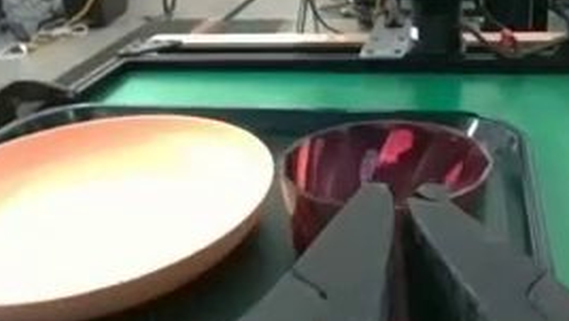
Operator: Which one is less deep in the scene, the spot at column 204, row 260 or the spot at column 361, row 290?
Robot: the spot at column 361, row 290
Operator: Can you tell how far the spot at column 510, row 268 is from the camera in centimetres?
Robot: 7.5 cm
Operator: Farther one, the spot at column 557, row 228 or the spot at column 185, row 154?
Robot: the spot at column 185, row 154
Operator: Tell me if the spot at column 340, row 86 is nearer to the camera than 30 cm. Return a boolean.
Robot: false
Operator: I want to know how far the spot at column 521, row 66 is from the camera. In centimetres, please.
Robot: 62.7 cm
